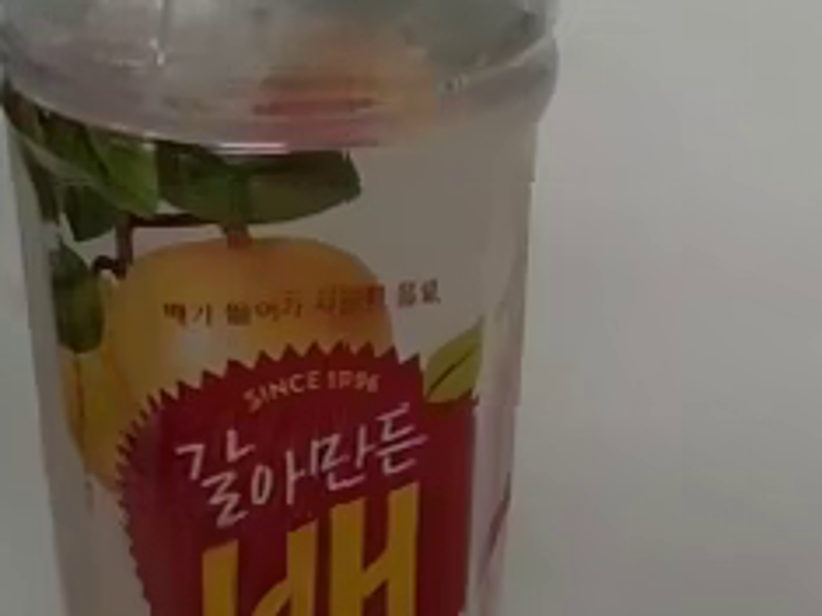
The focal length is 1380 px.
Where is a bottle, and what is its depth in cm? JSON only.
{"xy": [278, 61], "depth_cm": 13.9}
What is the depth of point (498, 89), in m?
0.149
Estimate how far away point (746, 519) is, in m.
0.298
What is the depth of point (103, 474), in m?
0.165
